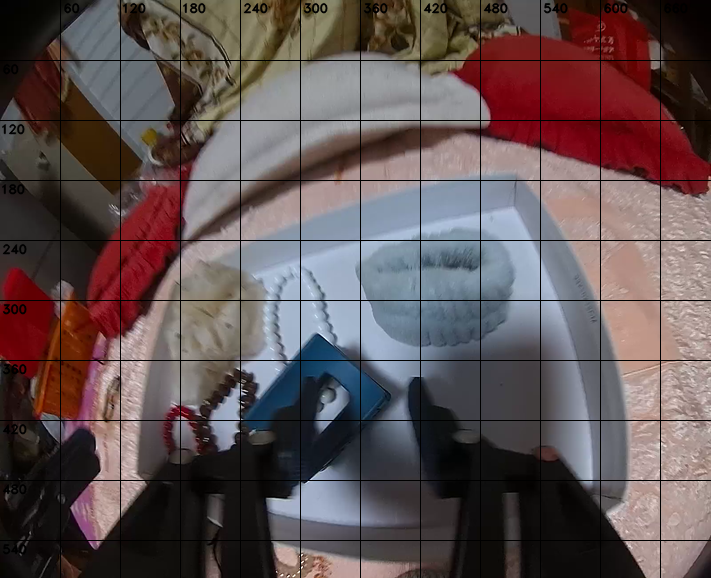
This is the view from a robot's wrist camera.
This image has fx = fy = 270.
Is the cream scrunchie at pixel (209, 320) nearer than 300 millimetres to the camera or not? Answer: yes
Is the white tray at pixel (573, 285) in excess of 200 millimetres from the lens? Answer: no
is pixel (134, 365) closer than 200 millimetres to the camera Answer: no
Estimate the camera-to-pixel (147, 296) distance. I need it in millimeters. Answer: 301
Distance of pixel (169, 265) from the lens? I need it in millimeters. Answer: 305
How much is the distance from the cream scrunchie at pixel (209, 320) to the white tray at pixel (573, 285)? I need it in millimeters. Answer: 244
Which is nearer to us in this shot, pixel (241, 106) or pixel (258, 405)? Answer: pixel (258, 405)
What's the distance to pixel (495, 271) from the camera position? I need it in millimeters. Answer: 109
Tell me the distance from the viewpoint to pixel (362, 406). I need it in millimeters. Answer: 121
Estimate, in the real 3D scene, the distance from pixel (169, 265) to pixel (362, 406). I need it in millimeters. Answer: 336
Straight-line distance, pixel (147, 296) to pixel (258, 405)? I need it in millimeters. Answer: 308
